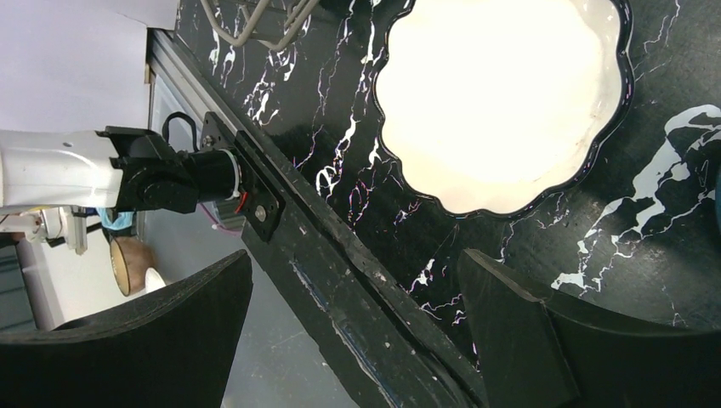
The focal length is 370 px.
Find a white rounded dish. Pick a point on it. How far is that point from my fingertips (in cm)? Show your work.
Where the fingertips would meet: at (341, 251), depth ≈ 14.9 cm
White rounded dish: at (504, 82), depth ≈ 20.7 cm
Forward = object depth - fingertip depth = 20.7 - 14.9 = 5.8 cm
Right of the fingertips ≈ 8.9 cm
Down from the fingertips ≈ -8.8 cm
Distance = sqrt(forward^2 + right^2 + down^2) = sqrt(5.8^2 + 8.9^2 + (-8.8)^2) = 13.8 cm
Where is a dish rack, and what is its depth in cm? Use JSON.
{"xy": [293, 25], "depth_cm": 33.8}
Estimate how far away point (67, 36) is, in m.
0.532
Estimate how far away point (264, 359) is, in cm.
52.2
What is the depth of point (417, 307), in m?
0.310
